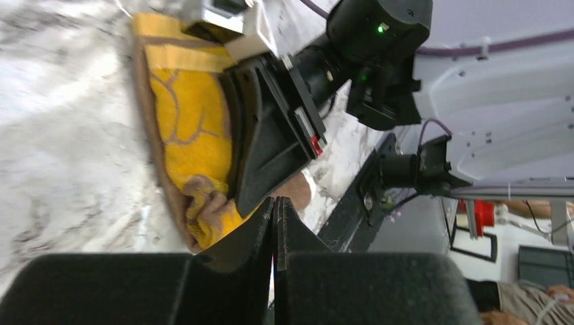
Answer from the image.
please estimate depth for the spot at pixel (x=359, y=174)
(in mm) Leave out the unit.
494
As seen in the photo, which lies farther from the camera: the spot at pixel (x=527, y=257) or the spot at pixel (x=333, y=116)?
spot at pixel (x=527, y=257)
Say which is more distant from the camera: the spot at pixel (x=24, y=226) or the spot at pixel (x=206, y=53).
spot at pixel (x=206, y=53)
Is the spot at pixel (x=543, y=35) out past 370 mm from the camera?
No
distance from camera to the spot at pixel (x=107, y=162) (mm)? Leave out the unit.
201
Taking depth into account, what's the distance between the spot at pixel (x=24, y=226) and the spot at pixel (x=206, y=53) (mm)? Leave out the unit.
161
